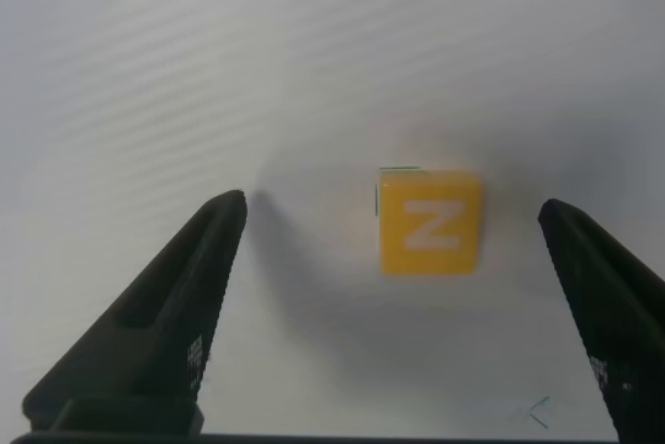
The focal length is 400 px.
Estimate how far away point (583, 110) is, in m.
0.119
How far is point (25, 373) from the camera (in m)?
0.160
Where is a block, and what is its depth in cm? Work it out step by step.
Location: (429, 204)
Opposite edges: (429, 172), (429, 274)
Apparent size = 274 - 172 = 102 px
Physical size ≈ 3.1 cm
Depth = focal length · physical size / apparent size = 400 · 3.1 / 102 = 12.2 cm
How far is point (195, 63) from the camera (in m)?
0.117
